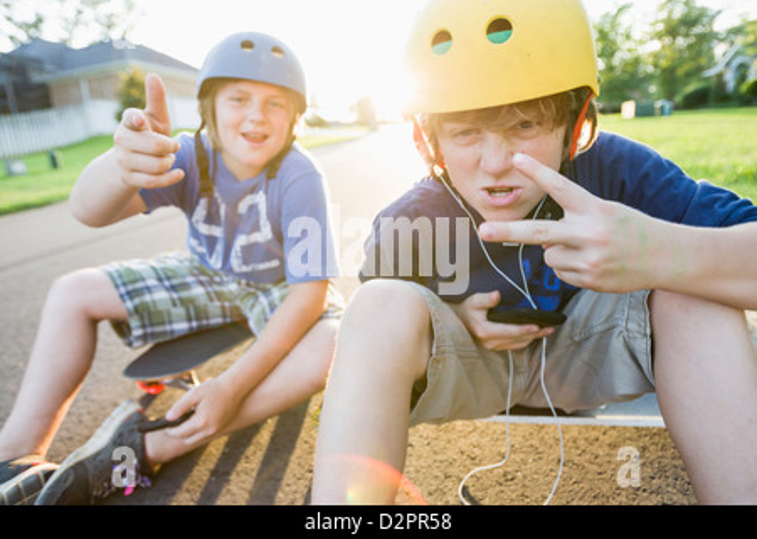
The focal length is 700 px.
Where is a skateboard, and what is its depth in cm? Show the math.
Position in the image: (182, 357)
Opposite edges: (128, 378), (248, 329)
Apparent size = √((248 − 128)² + (378 − 329)²) = 130 px
Real size ≈ 25.0 cm
Distance = focal length × real size ÷ apparent size = 700 × 25.0 ÷ 130 = 134.6 cm
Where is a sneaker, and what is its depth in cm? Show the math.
Position in the image: (103, 462)
Opposite edges: (37, 504), (147, 421)
Apparent size = √((147 − 37)² + (504 − 421)²) = 138 px
Real size ≈ 23.1 cm
Distance = focal length × real size ÷ apparent size = 700 × 23.1 ÷ 138 = 117.2 cm
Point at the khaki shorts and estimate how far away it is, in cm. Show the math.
Position in the image: (567, 356)
Opposite edges: (416, 384), (650, 342)
Apparent size = √((650 − 416)² + (384 − 342)²) = 238 px
Real size ≈ 33.0 cm
Distance = focal length × real size ÷ apparent size = 700 × 33.0 ÷ 238 = 97.1 cm
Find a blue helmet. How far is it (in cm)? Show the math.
Position in the image: (254, 63)
Opposite edges: (207, 56), (303, 73)
Apparent size = √((303 − 207)² + (73 − 56)²) = 97 px
Real size ≈ 18.7 cm
Distance = focal length × real size ÷ apparent size = 700 × 18.7 ÷ 97 = 134.9 cm
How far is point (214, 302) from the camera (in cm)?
144.0
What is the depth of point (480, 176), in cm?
96.5
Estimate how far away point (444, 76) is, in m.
0.959
